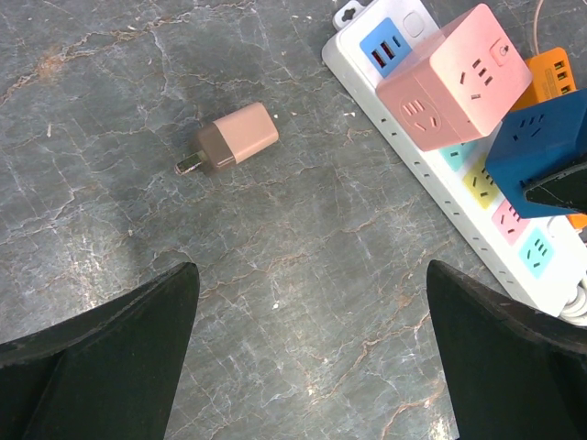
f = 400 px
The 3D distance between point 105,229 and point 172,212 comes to 40 millimetres.
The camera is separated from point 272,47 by 276 millimetres.
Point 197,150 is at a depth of 260 millimetres.
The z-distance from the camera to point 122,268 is 247 millimetres.
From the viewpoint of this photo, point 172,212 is 256 millimetres away.
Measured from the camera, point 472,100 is 223 millimetres away.
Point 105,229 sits 243 millimetres from the camera.
